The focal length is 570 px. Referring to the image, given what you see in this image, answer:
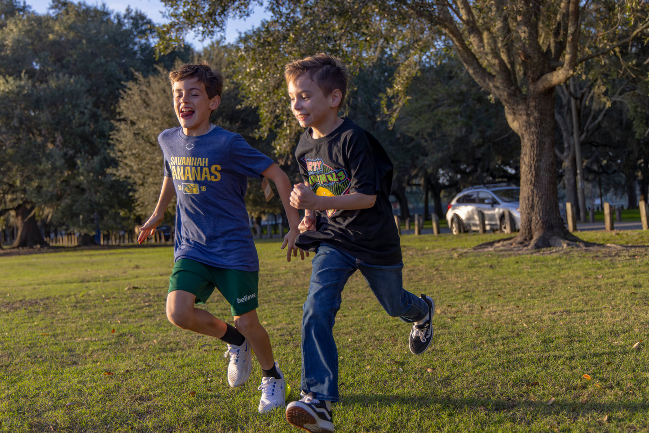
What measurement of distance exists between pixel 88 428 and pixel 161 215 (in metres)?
1.46

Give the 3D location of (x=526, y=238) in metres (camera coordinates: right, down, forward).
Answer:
(4.56, 0.49, 12.97)

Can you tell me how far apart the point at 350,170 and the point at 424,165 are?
3648cm

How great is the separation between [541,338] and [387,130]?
36515 millimetres

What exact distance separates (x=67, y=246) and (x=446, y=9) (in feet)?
106

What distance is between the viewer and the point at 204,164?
3789mm

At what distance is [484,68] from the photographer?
1411cm

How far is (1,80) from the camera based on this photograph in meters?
29.6

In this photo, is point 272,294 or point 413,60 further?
point 413,60

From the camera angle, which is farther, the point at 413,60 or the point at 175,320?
the point at 413,60

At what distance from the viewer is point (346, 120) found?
11.7 feet

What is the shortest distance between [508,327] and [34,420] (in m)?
4.17

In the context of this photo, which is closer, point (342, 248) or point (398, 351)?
point (342, 248)

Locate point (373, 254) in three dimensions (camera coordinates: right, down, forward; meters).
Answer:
(0.30, 0.23, 3.47)

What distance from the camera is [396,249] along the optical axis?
3.59m

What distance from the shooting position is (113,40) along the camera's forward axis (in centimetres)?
3588

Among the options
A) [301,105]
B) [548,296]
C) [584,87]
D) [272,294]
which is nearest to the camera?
[301,105]

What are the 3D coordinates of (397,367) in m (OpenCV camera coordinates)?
(0.56, 1.17, 4.45)

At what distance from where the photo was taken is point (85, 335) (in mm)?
6562

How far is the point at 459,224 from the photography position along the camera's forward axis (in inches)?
869

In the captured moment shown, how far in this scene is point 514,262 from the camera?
10984 millimetres

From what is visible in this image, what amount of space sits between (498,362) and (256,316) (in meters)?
1.94

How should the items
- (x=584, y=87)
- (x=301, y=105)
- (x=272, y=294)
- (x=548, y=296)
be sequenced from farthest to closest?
1. (x=584, y=87)
2. (x=272, y=294)
3. (x=548, y=296)
4. (x=301, y=105)
